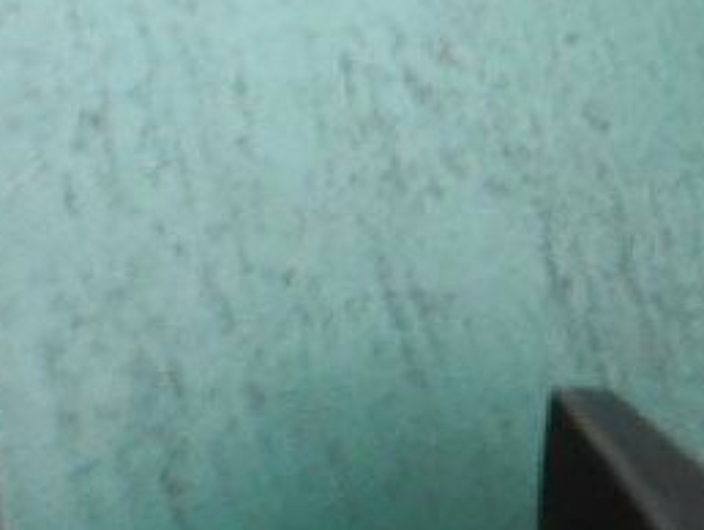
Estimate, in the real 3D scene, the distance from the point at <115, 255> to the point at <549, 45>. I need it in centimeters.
15.8 centimetres
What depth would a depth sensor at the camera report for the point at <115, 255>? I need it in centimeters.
28.3 centimetres
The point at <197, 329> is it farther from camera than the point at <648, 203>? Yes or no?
no
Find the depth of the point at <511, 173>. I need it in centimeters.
35.5 centimetres
